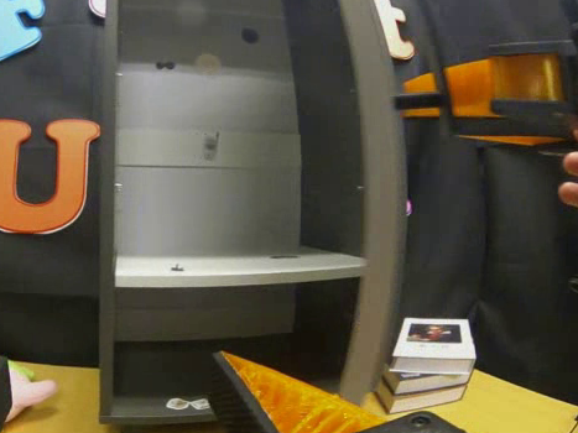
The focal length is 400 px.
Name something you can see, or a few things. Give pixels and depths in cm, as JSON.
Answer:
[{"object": "dark cabinet", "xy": [107, 147], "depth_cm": 36.2}]

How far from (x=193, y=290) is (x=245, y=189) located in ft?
0.715

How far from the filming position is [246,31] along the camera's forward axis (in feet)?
2.341

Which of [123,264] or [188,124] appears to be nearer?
[123,264]

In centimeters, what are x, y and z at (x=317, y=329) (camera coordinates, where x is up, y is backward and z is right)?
(-21.3, -65.5, 6.1)

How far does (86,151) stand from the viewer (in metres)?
0.737

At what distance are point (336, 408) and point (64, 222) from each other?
773 mm

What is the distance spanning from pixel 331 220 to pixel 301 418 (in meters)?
0.555

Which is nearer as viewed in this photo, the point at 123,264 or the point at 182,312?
the point at 123,264

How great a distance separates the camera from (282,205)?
73.3cm

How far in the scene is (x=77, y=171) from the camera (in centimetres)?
72.9

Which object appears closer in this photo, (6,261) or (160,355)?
(160,355)

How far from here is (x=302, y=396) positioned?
0.382 feet

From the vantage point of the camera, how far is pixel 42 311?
27.88 inches

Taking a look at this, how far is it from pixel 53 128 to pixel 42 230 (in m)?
0.261

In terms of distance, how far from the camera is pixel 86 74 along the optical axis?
30.10 inches

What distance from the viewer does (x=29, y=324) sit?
2.298 ft

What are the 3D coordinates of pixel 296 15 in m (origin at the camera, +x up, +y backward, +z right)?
(0.435, -0.698, 0.050)
